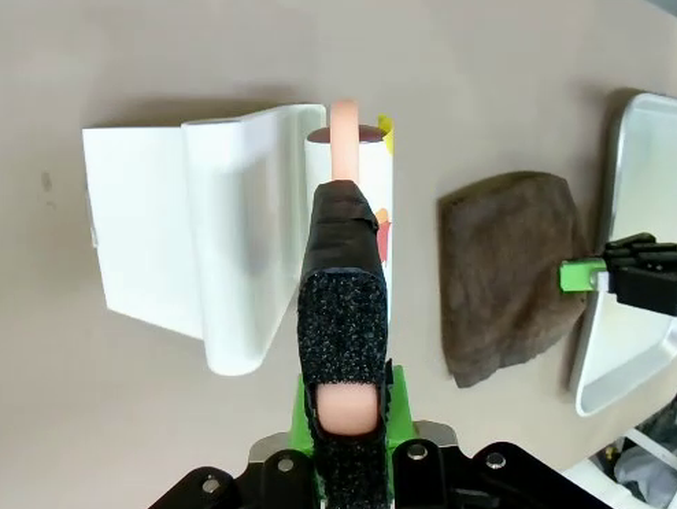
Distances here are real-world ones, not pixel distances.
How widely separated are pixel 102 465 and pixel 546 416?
0.465 meters

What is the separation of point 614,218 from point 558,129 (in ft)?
0.378

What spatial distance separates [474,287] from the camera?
373 millimetres

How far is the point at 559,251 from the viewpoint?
1.268 feet

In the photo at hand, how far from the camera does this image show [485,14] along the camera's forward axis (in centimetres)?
32.1

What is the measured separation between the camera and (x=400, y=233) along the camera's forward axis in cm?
34.2

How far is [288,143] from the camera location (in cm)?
25.0

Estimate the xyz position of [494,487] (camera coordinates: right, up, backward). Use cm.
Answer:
(3.4, -5.0, -9.6)

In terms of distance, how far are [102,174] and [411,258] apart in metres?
0.217

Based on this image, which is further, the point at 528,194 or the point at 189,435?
the point at 528,194

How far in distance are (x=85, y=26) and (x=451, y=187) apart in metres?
0.262

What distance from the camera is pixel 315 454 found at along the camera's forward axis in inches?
4.42

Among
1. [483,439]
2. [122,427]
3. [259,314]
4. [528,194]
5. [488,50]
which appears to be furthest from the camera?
[483,439]

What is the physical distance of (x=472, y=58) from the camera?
327mm

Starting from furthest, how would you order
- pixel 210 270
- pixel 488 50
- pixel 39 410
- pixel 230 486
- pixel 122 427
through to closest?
pixel 488 50 → pixel 122 427 → pixel 39 410 → pixel 210 270 → pixel 230 486

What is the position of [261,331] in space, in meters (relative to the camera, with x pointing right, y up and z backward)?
(-0.034, -0.034, -0.216)

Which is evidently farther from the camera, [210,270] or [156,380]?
[156,380]

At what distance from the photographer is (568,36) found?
1.196 feet

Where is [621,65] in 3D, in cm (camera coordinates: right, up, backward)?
(27.7, 18.8, -40.8)

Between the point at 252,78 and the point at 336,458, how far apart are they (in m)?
0.219

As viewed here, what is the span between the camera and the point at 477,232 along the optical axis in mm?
359

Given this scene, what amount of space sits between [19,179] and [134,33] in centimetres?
9.8

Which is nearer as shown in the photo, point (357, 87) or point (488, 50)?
point (357, 87)
